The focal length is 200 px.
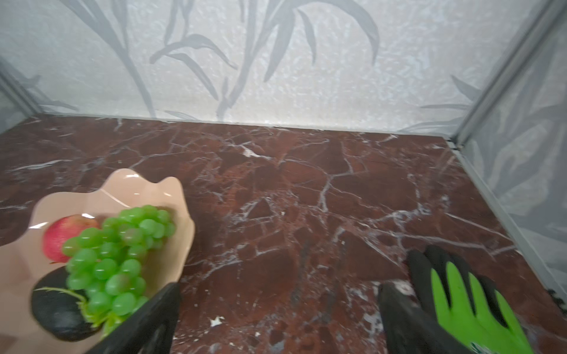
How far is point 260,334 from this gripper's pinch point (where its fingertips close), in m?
0.18

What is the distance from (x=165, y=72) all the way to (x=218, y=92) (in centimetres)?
13.4

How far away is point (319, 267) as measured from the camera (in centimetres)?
27.7

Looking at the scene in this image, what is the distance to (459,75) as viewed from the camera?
1.344 ft

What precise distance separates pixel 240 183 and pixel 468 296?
0.35 meters

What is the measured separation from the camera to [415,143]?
0.44 metres

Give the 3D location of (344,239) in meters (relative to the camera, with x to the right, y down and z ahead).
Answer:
(0.103, 0.088, 0.303)

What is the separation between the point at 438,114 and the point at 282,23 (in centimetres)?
40.3

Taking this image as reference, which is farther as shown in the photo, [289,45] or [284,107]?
[284,107]

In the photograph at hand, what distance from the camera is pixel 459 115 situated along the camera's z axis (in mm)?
459

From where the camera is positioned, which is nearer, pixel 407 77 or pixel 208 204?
pixel 208 204

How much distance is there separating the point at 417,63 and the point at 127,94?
71.0 cm

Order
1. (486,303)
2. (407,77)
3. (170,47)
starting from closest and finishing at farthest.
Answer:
(486,303) < (407,77) < (170,47)

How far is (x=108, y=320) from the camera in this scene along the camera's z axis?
0.20 metres

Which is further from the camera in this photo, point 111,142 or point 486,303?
point 111,142

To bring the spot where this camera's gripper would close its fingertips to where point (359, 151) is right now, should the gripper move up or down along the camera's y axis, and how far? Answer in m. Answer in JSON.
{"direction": "up", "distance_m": 0.105}

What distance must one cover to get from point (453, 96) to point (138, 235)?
0.63m

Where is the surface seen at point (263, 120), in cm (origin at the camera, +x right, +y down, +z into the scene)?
(-3.5, -14.6, 54.1)

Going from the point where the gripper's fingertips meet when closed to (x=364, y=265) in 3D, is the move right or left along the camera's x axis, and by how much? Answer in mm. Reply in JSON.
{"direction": "right", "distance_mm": 123}

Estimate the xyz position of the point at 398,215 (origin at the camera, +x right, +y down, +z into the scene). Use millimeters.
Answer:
(200, 57, 326)

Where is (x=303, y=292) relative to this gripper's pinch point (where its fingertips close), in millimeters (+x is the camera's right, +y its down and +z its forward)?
(36, 88, 162)

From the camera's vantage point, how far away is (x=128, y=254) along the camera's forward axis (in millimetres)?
228

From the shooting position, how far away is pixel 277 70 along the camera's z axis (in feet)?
1.49

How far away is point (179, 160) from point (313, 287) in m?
0.35

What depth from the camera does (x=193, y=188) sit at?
378mm

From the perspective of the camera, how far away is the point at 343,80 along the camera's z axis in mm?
450

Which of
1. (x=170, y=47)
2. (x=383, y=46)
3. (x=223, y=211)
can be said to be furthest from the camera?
(x=170, y=47)
